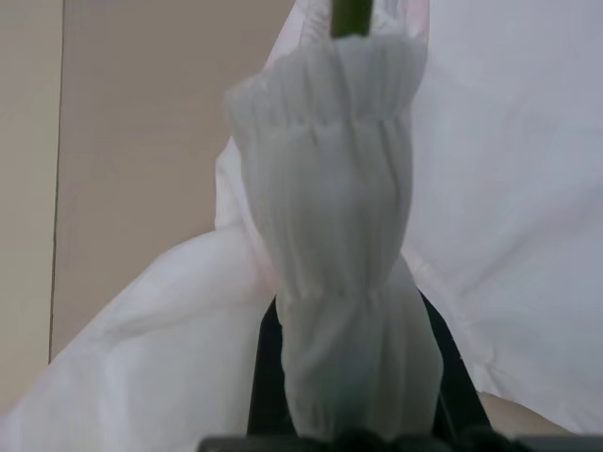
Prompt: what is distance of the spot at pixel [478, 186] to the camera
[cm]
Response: 17.8 centimeters.

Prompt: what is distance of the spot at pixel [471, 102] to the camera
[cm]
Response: 19.5 centimeters.

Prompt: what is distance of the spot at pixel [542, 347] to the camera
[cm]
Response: 15.2 centimeters.

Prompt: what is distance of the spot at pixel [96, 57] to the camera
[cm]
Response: 27.1 centimeters.

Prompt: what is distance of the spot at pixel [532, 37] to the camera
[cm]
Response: 20.4 centimeters.

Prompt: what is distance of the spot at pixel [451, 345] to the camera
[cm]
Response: 7.0 centimeters.

